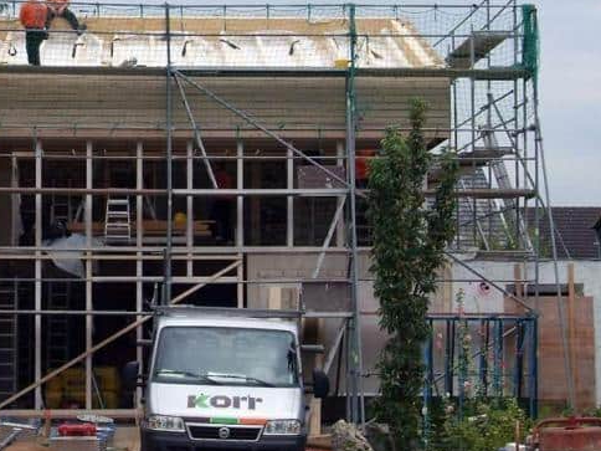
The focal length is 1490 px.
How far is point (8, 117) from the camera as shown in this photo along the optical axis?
2213 centimetres

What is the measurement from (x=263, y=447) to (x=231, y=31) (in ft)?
33.7

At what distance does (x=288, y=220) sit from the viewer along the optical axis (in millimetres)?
22905

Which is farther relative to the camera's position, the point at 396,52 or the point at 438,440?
the point at 396,52

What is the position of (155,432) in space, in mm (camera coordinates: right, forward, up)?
(-1518, 15606, -2181)

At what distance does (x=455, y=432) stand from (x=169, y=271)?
4718 mm

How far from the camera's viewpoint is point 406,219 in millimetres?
18752

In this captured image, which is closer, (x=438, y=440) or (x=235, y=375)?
(x=235, y=375)

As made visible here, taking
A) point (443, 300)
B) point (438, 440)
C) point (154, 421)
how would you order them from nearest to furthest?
point (154, 421), point (438, 440), point (443, 300)

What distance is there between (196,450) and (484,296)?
8252mm

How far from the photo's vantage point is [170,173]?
21.3 metres

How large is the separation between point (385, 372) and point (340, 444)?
1.09 metres

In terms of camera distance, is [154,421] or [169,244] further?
[169,244]

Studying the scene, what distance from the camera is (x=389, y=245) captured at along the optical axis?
1874 centimetres

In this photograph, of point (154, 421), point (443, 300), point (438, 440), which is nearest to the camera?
point (154, 421)

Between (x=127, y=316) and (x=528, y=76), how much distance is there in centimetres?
707

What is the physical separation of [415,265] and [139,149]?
530 cm

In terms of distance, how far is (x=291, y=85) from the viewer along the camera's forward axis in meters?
22.6

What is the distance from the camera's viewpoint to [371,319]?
2220 cm

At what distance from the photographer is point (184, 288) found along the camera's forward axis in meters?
23.4

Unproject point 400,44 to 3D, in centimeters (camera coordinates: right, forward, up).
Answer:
(158, 2372, 287)

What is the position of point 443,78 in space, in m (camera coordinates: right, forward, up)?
(2.17, 22.86, 2.23)

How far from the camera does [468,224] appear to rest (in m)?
23.8
